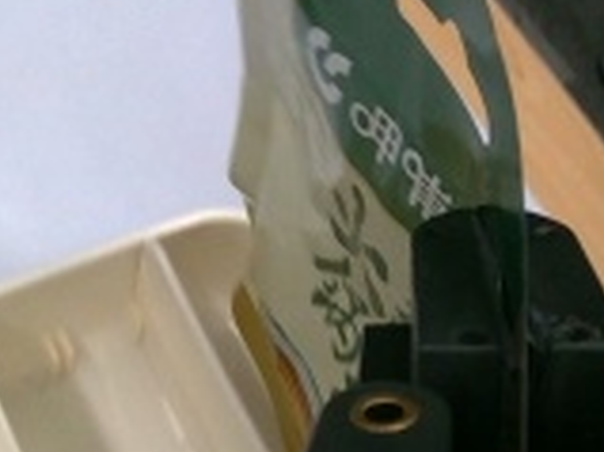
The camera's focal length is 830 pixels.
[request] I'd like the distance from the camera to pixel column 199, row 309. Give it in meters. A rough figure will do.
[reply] Roughly 0.26 m.
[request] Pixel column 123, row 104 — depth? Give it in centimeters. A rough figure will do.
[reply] The camera is 30 cm from pixel column 123, row 104.
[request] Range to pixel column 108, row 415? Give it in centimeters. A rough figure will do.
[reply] 25 cm from the camera.
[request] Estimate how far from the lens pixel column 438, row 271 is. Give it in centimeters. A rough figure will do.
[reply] 9 cm.
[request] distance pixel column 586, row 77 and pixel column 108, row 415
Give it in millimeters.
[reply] approx 1296 mm
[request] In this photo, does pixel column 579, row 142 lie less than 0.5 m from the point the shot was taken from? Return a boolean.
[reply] True
